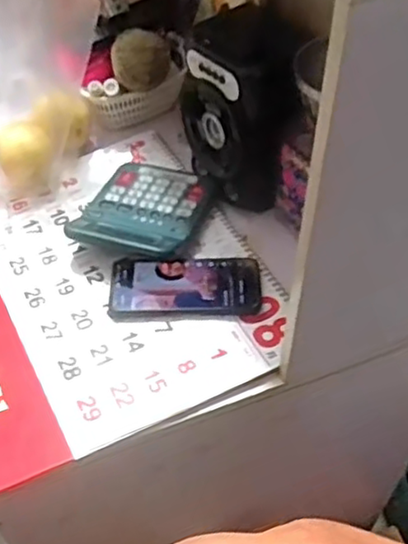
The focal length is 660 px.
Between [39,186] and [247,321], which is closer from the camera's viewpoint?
[247,321]

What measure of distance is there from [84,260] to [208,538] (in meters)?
0.573

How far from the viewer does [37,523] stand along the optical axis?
2.225 ft

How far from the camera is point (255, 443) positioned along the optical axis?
1.297 m

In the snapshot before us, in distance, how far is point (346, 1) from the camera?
39.4cm

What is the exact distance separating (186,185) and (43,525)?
0.445m

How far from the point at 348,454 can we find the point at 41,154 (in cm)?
86.4

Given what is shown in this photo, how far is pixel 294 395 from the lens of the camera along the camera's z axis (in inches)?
51.85

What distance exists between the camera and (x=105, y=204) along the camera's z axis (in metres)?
0.822

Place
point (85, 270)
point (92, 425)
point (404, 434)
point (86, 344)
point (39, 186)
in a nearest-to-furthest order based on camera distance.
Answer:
point (92, 425) < point (86, 344) < point (85, 270) < point (39, 186) < point (404, 434)

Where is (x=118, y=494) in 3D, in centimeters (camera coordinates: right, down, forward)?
(-9.9, 25.7, 73.1)

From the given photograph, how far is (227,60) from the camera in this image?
72.4cm

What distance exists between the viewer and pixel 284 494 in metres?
1.304

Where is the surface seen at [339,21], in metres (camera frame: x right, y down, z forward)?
(0.076, -0.142, 0.403)

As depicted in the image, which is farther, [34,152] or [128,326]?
[34,152]

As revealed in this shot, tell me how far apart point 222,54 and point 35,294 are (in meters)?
0.331

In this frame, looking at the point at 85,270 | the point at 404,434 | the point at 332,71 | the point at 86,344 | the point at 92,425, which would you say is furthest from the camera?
the point at 404,434

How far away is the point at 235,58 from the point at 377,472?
92.0 cm

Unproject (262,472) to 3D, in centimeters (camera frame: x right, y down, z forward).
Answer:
(11.8, 40.5, 130.0)

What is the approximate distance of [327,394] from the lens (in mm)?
1329

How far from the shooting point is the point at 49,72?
2.769 feet

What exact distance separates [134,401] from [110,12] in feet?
1.790

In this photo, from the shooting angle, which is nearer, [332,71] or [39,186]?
[332,71]
